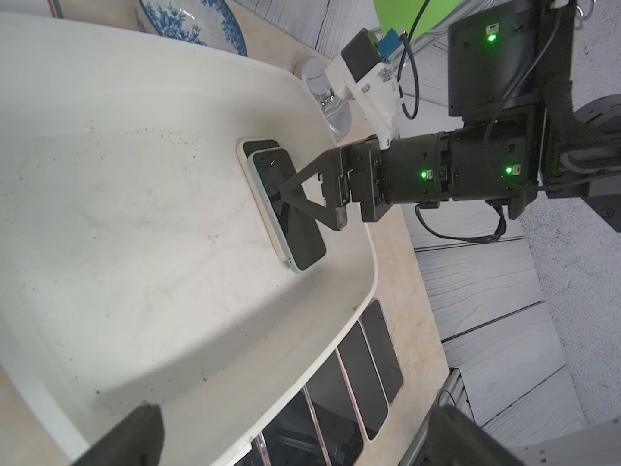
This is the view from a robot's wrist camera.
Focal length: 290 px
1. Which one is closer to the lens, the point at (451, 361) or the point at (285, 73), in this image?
the point at (285, 73)
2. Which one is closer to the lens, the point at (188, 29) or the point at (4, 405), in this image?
the point at (4, 405)
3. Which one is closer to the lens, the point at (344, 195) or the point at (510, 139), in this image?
the point at (510, 139)
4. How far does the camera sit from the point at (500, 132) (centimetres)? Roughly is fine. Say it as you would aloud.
twenty-two centimetres
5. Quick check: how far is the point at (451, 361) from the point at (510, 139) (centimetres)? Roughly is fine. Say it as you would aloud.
sixty-seven centimetres
